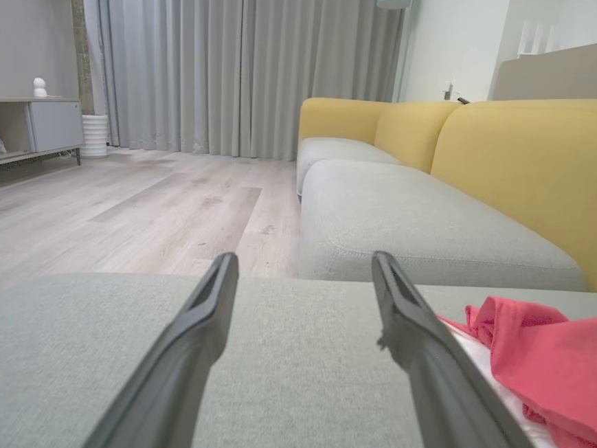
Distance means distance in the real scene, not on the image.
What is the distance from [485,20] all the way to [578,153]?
1433mm

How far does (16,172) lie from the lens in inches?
87.74

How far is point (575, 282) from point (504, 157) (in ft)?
1.728

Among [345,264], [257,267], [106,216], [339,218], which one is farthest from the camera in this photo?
[106,216]

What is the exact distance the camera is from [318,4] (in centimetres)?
324.0

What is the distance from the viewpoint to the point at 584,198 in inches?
28.63

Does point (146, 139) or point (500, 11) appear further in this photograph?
point (146, 139)

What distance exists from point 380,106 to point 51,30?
105.23 inches

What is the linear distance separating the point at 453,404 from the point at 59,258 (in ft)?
4.723

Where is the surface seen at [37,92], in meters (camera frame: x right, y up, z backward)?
(-1.842, 0.931, -2.351)

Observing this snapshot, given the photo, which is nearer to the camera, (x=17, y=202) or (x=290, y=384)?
(x=290, y=384)

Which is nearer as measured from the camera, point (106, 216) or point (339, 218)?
point (339, 218)

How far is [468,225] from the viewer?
743mm

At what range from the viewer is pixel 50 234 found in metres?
1.364

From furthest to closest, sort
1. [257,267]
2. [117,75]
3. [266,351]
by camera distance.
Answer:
[117,75], [257,267], [266,351]

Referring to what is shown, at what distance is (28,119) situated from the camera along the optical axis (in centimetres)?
205.1

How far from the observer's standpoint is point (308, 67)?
11.175 feet

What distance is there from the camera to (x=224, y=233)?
5.046 feet

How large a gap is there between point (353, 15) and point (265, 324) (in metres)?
3.679

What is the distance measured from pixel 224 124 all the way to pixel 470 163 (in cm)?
281.7

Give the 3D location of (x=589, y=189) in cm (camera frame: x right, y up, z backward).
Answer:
(64.3, 7.6, -71.7)

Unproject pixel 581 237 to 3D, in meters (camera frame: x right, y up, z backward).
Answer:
(0.630, -0.029, -0.722)

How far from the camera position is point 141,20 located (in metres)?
3.241
